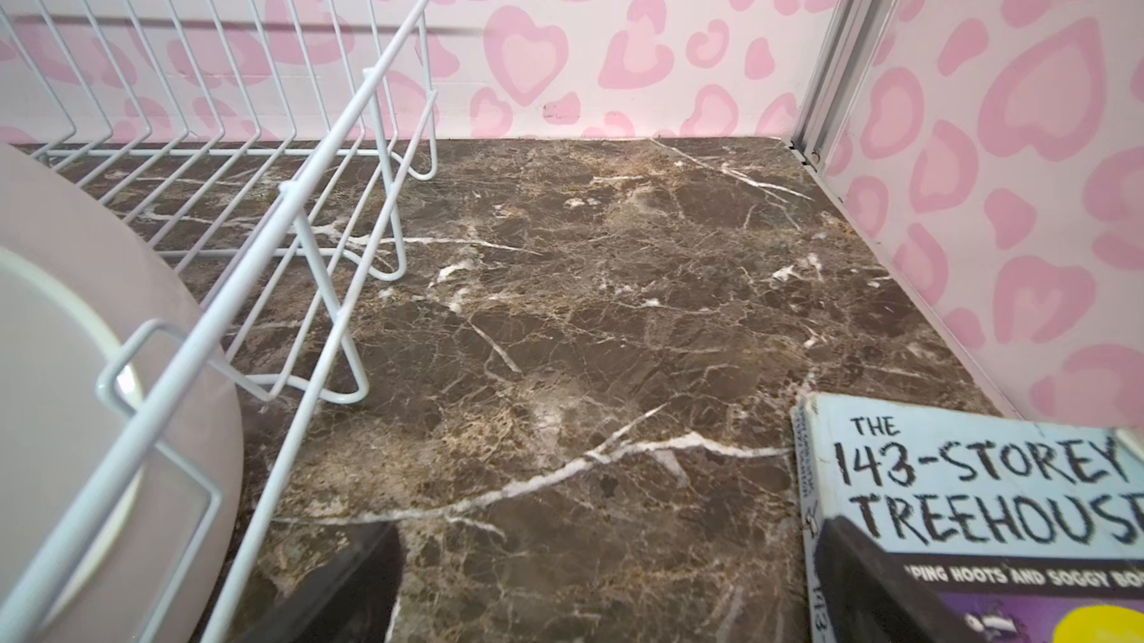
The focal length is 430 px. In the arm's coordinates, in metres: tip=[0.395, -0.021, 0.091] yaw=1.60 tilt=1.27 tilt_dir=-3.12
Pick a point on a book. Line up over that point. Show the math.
Book: pixel (1037, 519)
Spot straight below the gripper: (595, 629)
Offset right in the picture ≈ 0.165 m
Offset up in the picture ≈ 0.027 m
Picture right, in the arm's axes = (cos(yaw), sin(yaw)) = (cos(1.60), sin(1.60)) = (-0.029, 1.000)
Picture up, in the arm's axes = (-sin(yaw), cos(yaw)) = (-1.000, -0.029)
Move = offset right × picture right + offset up × picture up = 0.165 × (-0.029, 1.000) + 0.027 × (-1.000, -0.029) = (-0.032, 0.164) m
Goal = tip + move = (0.395, -0.021) + (-0.032, 0.164) = (0.363, 0.143) m
Length of the move = √((-0.032)² + 0.164²) = 0.167 m
Already lined up (within 0.02 m)? 0.167 ≥ 0.02, so no
